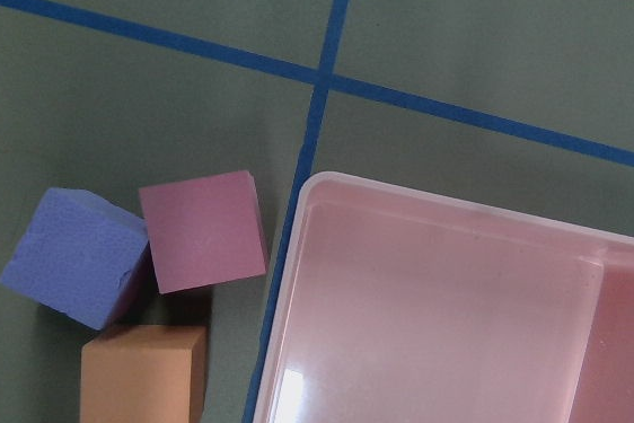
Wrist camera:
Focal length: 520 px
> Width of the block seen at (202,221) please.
61 mm.
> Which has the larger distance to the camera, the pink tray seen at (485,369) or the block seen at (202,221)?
The pink tray.
